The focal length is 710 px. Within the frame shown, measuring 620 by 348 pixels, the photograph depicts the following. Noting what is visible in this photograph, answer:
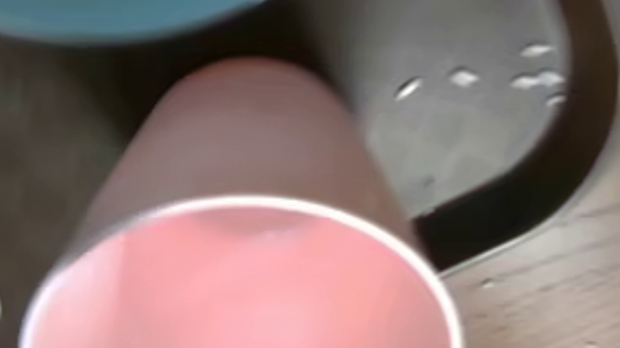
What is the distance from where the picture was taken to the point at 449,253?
211 mm

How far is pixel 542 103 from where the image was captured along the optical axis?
190 millimetres

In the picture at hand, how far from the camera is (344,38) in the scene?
180 millimetres

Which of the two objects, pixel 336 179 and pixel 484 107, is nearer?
pixel 336 179

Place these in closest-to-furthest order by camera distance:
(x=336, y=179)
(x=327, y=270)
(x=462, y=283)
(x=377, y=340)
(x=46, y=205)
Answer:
(x=336, y=179), (x=377, y=340), (x=327, y=270), (x=46, y=205), (x=462, y=283)

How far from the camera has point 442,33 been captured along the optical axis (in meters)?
0.180

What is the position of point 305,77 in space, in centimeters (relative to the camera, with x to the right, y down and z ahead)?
(-0.1, -2.4, 17.8)

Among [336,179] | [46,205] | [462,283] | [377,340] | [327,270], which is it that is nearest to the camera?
[336,179]

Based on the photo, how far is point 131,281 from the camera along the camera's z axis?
16.4 cm

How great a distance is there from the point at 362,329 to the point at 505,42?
8.3 cm

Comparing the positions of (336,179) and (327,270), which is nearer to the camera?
(336,179)

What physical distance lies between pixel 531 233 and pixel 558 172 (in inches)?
0.76

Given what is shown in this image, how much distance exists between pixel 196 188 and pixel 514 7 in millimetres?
107

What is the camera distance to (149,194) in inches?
4.32

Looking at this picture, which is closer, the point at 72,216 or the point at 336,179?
the point at 336,179

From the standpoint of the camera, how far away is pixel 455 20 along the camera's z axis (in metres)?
0.178

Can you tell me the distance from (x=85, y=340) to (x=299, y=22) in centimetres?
8.9

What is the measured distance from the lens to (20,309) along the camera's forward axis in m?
0.218

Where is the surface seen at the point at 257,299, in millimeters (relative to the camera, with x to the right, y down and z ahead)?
(-13, 31, 177)

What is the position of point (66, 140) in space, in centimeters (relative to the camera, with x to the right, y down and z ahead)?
(-6.3, -0.8, 19.0)

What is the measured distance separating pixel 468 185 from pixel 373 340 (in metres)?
0.069

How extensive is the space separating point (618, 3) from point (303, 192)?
0.344 feet

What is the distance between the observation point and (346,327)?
0.159 meters
